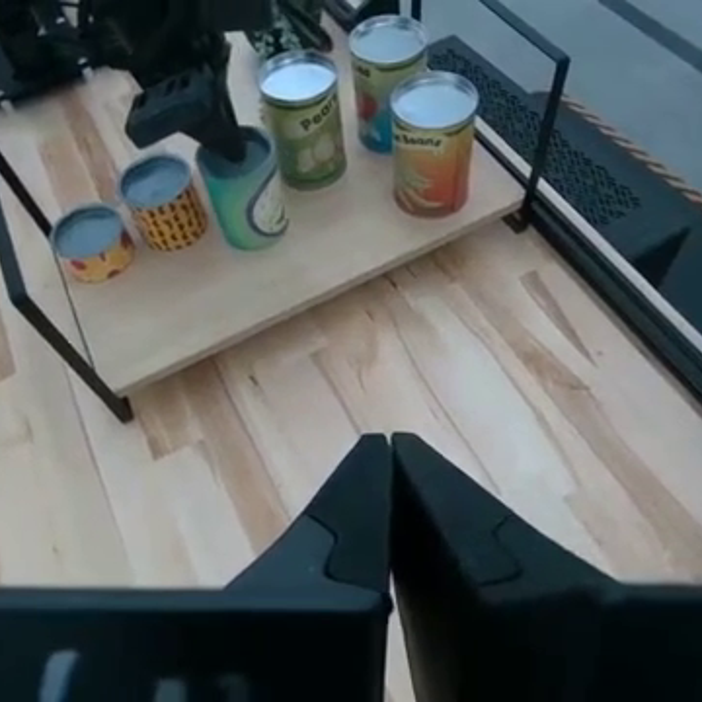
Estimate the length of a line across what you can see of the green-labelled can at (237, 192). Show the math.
Actual size ≈ 5.8 cm
Opposite edges: (211, 203), (277, 178)
Size in the image = sqrt((277 - 211)^2 + (203 - 178)^2) = 71 px
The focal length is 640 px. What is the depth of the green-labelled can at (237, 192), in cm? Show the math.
Distance from the camera = focal length * actual size / size in the image = 640 * 5.8 / 71 = 52.3 cm
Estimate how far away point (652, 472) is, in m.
0.47
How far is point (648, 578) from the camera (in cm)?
43.4
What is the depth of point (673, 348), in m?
0.51
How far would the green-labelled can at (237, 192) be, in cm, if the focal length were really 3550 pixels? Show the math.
Distance from the camera = focal length * actual size / size in the image = 3550 * 5.8 / 71 = 290.0 cm
